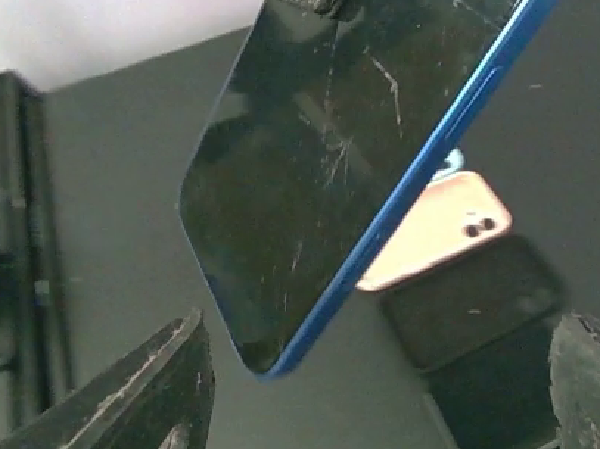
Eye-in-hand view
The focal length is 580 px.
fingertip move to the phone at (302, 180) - 18 mm to the left, 7 mm up, 44 mm forward
